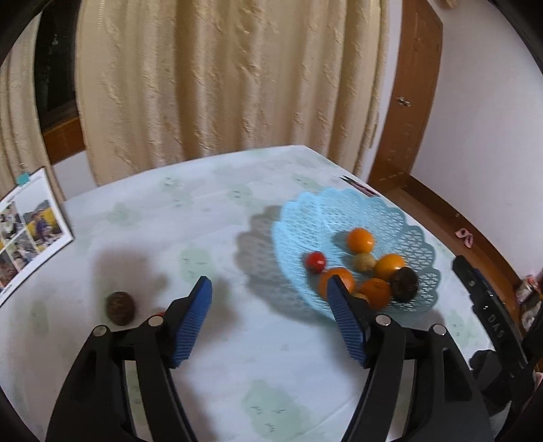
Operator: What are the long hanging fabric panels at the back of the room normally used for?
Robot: Covering windows
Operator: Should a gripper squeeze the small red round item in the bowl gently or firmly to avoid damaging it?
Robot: Gently
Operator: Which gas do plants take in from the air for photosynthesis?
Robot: Carbon dioxide
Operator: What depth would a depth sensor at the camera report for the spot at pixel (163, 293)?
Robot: roughly 20.9 cm
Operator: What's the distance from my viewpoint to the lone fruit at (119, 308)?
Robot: roughly 16.6 cm
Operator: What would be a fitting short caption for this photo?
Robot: Robot grippers above a table with a fruit bowl
